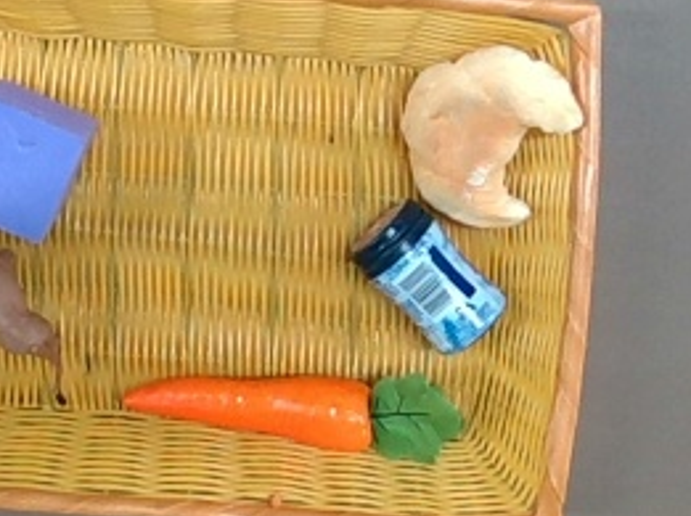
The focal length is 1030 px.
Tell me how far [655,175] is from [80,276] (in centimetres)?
32.8

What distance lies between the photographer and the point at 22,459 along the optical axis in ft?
1.80

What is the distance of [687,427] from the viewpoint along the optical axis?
0.61 metres

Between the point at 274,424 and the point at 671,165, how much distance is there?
0.870 ft

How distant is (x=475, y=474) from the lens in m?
0.58

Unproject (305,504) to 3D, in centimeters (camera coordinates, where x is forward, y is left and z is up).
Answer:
(55.2, 2.2, -13.2)

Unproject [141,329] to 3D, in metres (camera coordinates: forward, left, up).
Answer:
(0.581, 0.118, -0.041)

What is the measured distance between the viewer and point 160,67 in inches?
21.90

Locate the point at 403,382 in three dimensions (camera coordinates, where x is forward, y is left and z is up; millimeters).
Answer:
(579, -31, -70)

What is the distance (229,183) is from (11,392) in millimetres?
176

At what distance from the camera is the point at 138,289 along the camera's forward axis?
0.58 m

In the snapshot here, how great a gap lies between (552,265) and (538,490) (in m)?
0.12

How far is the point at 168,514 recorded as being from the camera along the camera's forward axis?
1.776ft

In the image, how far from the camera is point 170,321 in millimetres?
581

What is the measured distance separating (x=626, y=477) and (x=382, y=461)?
0.490ft

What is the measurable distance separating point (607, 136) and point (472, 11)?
121 mm

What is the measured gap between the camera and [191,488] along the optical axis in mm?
550

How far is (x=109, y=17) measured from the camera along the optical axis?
52.2cm
